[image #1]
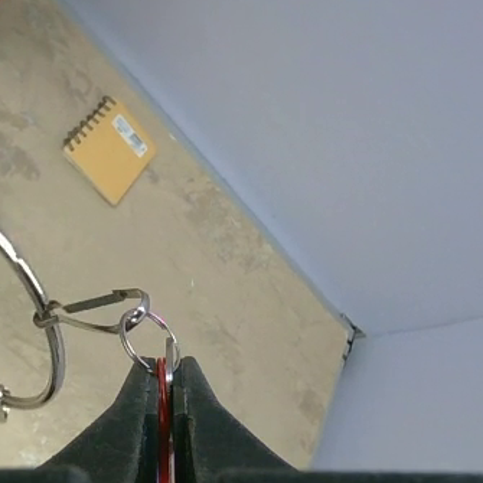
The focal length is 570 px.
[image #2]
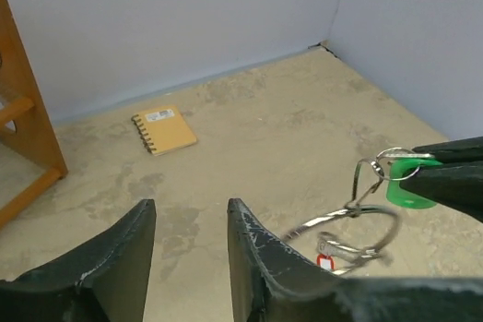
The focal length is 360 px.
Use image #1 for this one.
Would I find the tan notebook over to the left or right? Left
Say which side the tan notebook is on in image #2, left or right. Left
